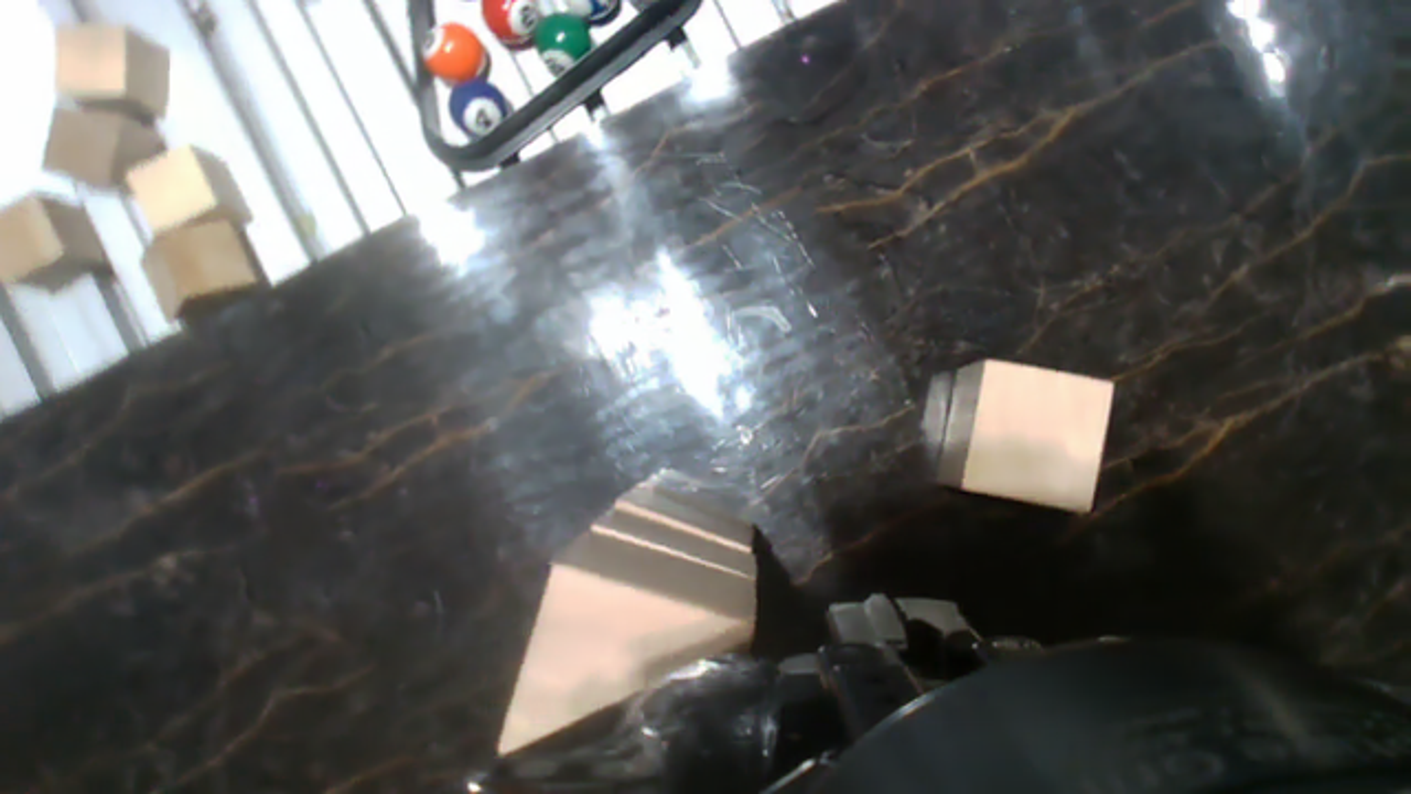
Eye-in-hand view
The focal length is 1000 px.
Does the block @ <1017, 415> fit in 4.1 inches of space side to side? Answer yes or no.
Yes.
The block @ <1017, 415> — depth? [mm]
378 millimetres.
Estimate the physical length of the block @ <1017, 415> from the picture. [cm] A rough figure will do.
8 centimetres.
